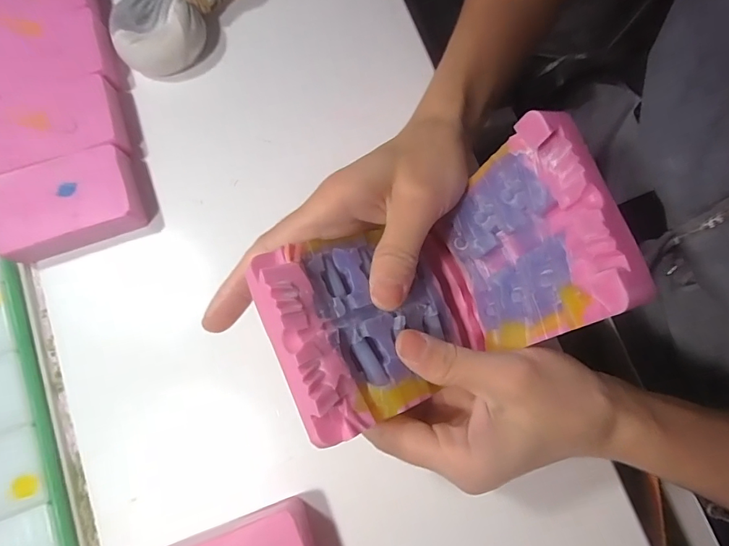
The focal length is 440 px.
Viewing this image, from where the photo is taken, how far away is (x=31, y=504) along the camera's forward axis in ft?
0.739

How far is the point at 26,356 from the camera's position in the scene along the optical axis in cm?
24.5

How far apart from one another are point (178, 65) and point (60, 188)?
10.0 cm

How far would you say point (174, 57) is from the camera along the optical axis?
27.3 cm

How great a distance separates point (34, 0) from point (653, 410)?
40.4 cm

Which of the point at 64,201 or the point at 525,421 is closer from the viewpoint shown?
the point at 525,421

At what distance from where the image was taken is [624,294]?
0.450 feet

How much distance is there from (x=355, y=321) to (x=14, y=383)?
7.23 inches

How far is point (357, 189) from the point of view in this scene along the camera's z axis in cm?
18.9

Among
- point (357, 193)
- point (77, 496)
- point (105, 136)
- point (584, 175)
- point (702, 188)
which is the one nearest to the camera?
point (584, 175)

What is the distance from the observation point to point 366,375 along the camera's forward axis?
0.593ft

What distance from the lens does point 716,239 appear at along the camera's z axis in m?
0.212

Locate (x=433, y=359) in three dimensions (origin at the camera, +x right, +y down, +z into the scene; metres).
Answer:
(0.030, 0.037, 0.186)

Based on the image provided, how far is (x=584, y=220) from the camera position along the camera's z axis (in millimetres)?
154

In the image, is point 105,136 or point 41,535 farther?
point 105,136

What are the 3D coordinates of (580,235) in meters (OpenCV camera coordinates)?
(0.079, -0.014, 0.155)

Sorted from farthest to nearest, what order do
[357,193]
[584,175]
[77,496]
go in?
[77,496] > [357,193] > [584,175]

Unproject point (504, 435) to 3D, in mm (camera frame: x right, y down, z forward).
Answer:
(56, 65, 172)

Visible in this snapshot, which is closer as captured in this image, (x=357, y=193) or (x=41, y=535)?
(x=357, y=193)

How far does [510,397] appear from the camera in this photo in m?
0.174

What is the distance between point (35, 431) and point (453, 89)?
269 mm

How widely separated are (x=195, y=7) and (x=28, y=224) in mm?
154
